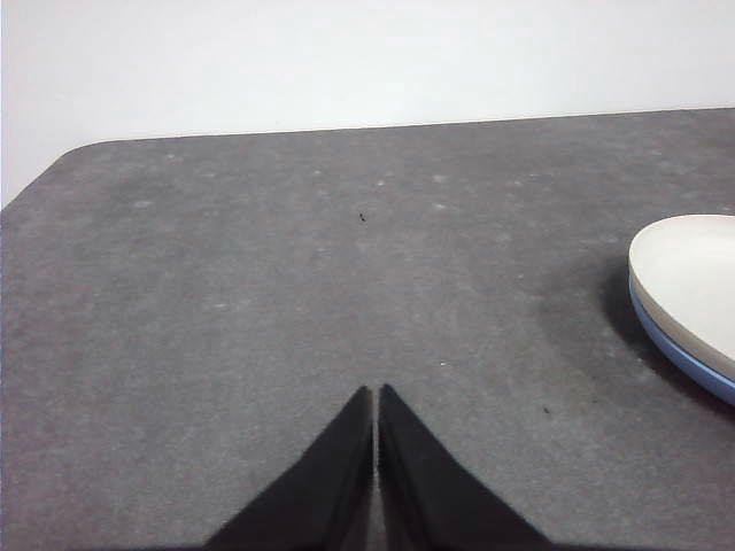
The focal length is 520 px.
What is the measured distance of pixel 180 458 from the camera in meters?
0.256

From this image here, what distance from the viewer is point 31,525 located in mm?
226

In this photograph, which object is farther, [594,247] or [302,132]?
[302,132]

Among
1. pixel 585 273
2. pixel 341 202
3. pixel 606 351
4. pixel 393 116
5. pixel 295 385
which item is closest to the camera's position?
pixel 295 385

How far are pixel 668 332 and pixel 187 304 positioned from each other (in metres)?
0.301

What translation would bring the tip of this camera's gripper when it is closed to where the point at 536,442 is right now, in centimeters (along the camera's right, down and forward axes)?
(7.9, 5.3, 13.7)

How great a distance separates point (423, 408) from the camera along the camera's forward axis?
0.281m

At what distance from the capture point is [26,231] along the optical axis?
466 millimetres

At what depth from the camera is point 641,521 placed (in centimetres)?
22.4

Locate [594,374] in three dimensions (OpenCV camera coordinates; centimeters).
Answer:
(12.5, 5.7, 30.0)

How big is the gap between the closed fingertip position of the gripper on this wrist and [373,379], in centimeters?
17.9

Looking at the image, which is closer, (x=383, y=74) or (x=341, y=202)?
(x=341, y=202)

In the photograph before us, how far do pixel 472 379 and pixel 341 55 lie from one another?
0.510 m

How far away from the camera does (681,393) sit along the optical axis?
28.7cm

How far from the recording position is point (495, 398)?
0.936 feet

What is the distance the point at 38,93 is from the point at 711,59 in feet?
2.930

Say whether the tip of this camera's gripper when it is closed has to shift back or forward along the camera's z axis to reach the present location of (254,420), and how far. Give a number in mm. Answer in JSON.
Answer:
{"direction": "forward", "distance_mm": 151}

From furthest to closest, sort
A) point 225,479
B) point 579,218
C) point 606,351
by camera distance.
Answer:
point 579,218, point 606,351, point 225,479

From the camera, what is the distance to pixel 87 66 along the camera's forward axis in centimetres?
63.4

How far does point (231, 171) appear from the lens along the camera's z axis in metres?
0.585

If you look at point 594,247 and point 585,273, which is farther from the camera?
point 594,247

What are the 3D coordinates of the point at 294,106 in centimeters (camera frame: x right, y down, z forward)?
(-10.8, -22.5, 69.0)

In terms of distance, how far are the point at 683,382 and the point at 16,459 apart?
35.2 cm

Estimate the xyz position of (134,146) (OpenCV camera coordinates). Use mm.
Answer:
(-303, -164, 660)

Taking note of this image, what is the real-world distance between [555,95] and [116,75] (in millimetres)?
575

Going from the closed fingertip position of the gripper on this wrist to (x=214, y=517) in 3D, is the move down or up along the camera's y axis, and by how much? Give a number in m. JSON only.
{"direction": "down", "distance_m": 0.076}

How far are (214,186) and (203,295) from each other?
0.210 meters
